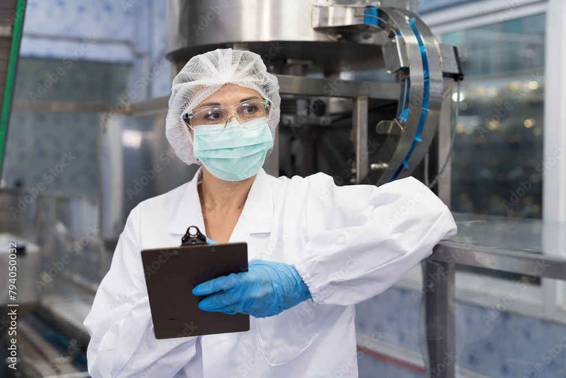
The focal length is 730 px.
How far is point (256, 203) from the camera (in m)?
1.25
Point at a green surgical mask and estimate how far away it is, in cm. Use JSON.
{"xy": [232, 148], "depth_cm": 120.4}
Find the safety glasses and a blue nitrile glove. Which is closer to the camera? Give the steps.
Safety glasses: pixel (228, 113), depth ≈ 122.0 cm
Blue nitrile glove: pixel (254, 291), depth ≈ 102.6 cm
Compare the depths: 102.6 < 122.0
Answer: blue nitrile glove
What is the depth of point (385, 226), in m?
1.08
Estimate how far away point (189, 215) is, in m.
1.26
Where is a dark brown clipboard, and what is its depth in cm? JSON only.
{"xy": [181, 283], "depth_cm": 101.7}
